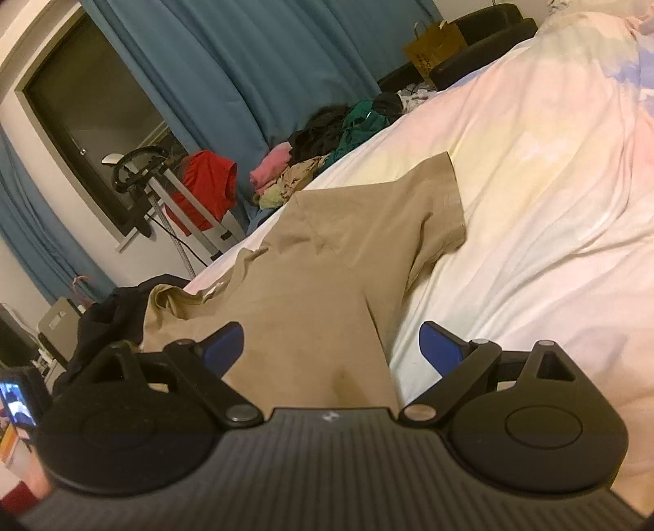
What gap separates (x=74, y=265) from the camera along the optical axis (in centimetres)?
161.2

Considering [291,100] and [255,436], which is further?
[291,100]

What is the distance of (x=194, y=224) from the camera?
3.806 ft

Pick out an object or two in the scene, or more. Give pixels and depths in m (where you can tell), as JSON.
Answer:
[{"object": "tan short-sleeved shirt", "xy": [319, 266]}, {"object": "red garment", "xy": [207, 188], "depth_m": 1.233}, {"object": "pale bed cover", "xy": [552, 172], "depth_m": 0.222}, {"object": "paper bag", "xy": [435, 45], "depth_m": 1.142}, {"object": "dark garment", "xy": [110, 323], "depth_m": 0.512}]

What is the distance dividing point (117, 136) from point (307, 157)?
1.424 meters

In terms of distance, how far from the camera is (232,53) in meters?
1.264

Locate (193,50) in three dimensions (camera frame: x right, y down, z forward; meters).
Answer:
(-0.736, -1.084, 1.207)

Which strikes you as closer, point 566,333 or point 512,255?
point 566,333

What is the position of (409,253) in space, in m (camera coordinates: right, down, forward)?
(0.068, -0.002, 0.263)

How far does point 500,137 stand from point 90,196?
2293 millimetres

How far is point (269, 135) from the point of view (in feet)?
4.841

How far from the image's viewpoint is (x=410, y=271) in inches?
9.99

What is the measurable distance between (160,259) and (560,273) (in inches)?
82.47

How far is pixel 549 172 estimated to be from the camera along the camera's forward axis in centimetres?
22.4

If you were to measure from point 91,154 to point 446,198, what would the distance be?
228.8 cm

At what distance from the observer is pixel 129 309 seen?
1.810 ft

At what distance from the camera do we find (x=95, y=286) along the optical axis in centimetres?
170.9
